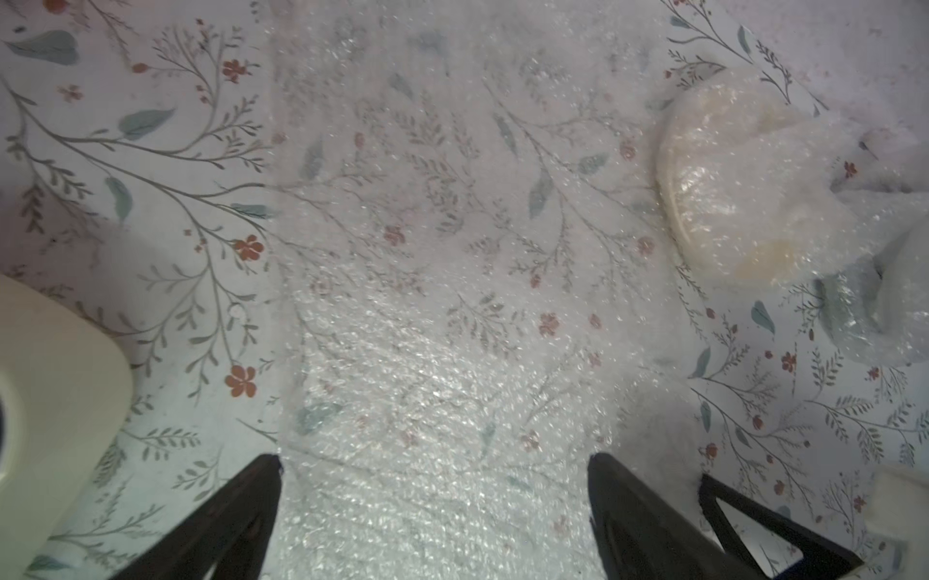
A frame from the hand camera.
Input: Say whether the arm needs to shift left or right to align with the crinkled bubble wrap at (479, 256).
Output: From what I can see, right.
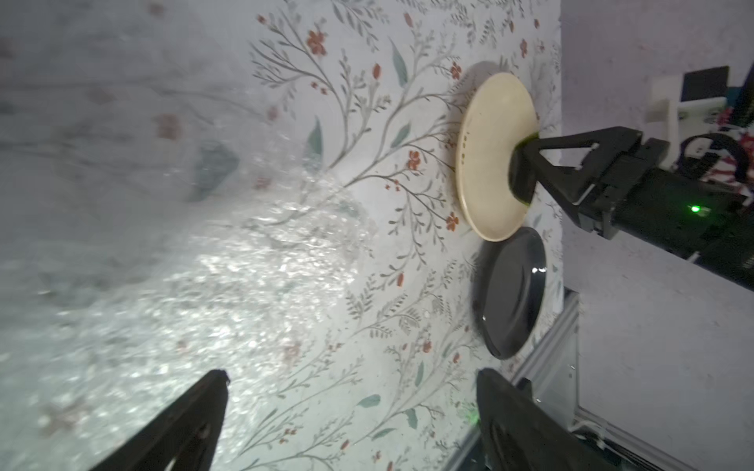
Input: Say whether the arm needs to shift left or right to align with the flat-lying plate at (498, 123).
Output: From what I can see, right.
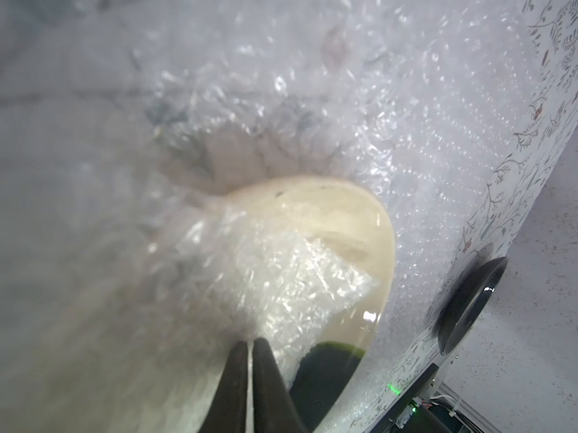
Input: Say whether the arm needs to shift left or right to align with the crinkled bubble wrap at (147, 105).
Output: From what I can see, left.
